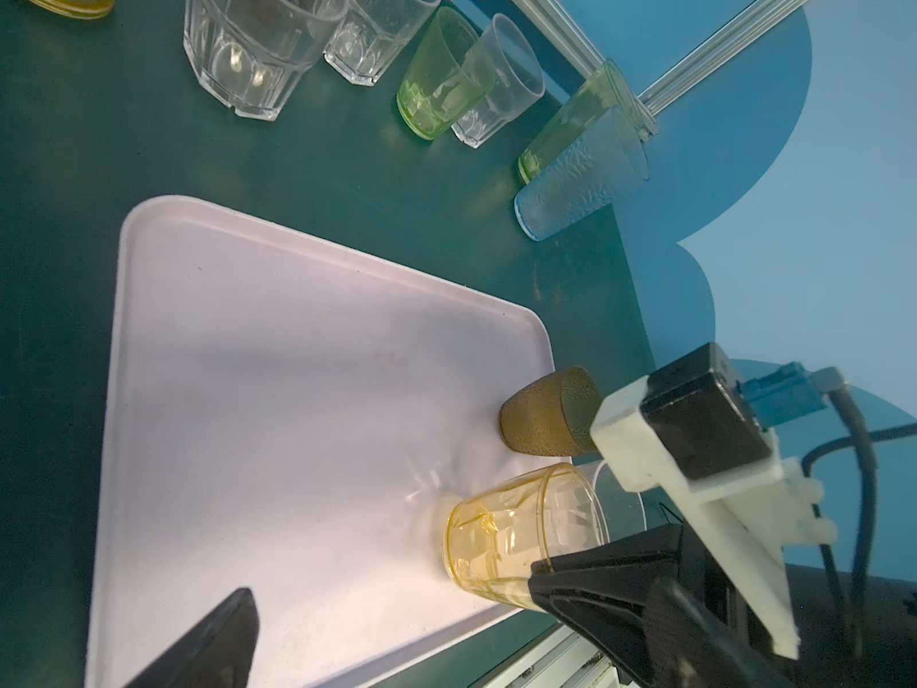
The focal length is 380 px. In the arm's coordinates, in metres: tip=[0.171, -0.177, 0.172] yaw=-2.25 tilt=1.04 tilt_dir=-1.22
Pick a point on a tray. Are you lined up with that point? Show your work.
Tray: at (264, 386)
Going straight down, the gripper lands at: (249, 569)
Offset right in the picture: about -0.008 m (measured parallel to the ground, though from here the point appears right of the landing spot)
Offset up in the picture: about 0.093 m
Picture right, in the arm's axes = (cos(yaw), sin(yaw)) = (cos(-2.25), sin(-2.25)) = (-0.628, -0.778)
Picture up, in the arm's axes = (-sin(yaw), cos(yaw)) = (0.778, -0.628)
Move = offset right * picture right + offset up * picture up = -0.008 * (-0.628, -0.778) + 0.093 * (0.778, -0.628) = (0.077, -0.052) m
Target = tip + move = (0.171, -0.177) + (0.077, -0.052) = (0.248, -0.229) m
Distance to move = sqrt(0.077^2 + (-0.052)^2) = 0.093 m
Lined up (within 0.02 m)? 0.093 >= 0.02, so no
